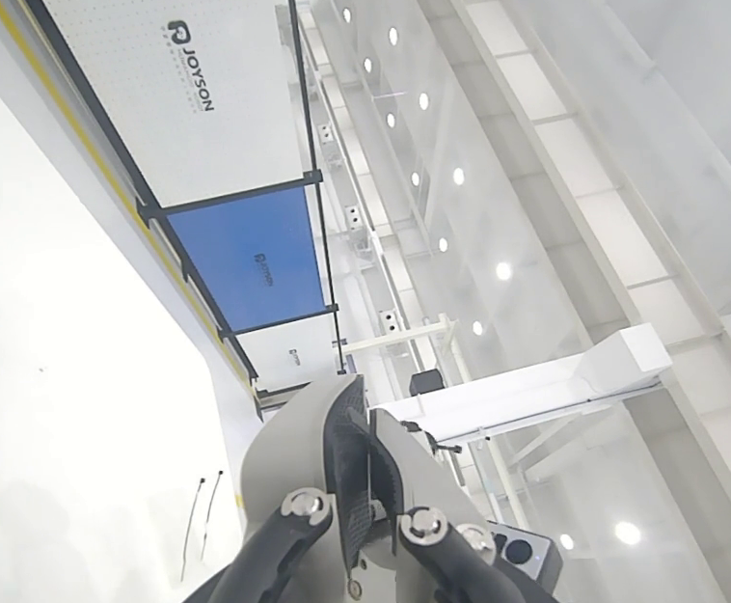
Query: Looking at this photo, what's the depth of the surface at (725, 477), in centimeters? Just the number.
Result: 247.4
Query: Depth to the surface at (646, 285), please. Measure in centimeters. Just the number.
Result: 311.9
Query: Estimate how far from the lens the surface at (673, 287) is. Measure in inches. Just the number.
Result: 122.5
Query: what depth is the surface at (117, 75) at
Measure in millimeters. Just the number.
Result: 1693
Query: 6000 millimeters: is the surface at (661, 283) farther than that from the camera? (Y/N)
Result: N
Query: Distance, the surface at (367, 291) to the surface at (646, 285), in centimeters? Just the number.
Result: 289.5
